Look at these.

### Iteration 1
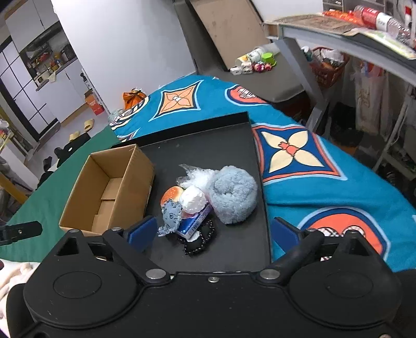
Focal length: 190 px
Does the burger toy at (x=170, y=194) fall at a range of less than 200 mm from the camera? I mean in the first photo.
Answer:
No
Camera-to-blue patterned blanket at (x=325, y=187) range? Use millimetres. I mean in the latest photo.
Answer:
295

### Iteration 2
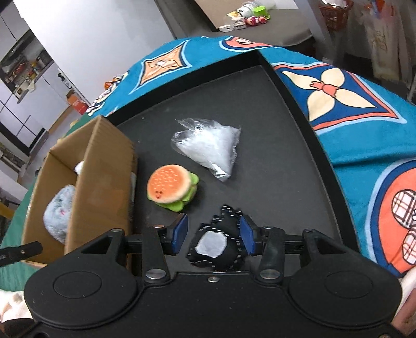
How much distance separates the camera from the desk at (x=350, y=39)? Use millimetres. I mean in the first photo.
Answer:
195
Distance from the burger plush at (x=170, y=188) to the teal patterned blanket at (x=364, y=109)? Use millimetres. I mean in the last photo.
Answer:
259
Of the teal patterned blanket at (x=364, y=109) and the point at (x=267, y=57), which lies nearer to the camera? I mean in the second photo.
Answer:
teal patterned blanket at (x=364, y=109)
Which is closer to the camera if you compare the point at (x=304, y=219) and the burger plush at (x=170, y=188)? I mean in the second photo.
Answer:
point at (x=304, y=219)
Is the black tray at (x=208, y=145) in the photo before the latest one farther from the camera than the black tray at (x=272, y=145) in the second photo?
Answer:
Yes
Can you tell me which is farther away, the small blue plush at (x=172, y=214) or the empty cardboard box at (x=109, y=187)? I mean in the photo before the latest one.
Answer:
empty cardboard box
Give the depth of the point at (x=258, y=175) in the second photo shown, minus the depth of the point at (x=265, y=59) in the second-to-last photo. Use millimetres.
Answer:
-466
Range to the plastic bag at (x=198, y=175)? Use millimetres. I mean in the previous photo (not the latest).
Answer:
338
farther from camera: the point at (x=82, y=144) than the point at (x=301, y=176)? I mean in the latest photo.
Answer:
Yes
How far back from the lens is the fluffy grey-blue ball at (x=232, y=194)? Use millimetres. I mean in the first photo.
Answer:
280
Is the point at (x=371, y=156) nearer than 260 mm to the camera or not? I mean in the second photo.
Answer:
Yes
